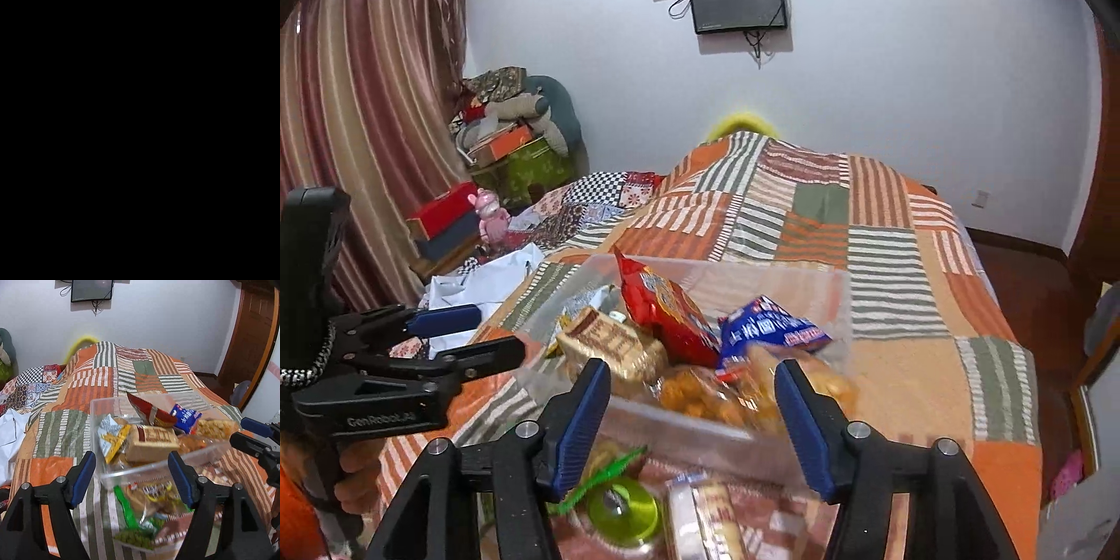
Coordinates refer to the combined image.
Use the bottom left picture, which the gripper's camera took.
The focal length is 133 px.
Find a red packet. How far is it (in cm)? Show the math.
Location: (149, 411)
Edge pixels: (130, 404), (172, 427)
Size in the image = √((172 - 130)² + (427 - 404)²) = 48 px
Real size ≈ 7.8 cm
Distance from the camera = focal length × real size / size in the image = 133 × 7.8 / 48 = 21.6 cm
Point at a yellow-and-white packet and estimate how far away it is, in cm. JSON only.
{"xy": [111, 437], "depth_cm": 19.9}
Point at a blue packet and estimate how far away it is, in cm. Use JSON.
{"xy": [188, 415], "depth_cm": 25.1}
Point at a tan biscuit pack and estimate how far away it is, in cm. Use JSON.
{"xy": [152, 441], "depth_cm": 17.5}
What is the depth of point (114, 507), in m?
0.170
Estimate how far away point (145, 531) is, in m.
0.131
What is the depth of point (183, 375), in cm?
59.9
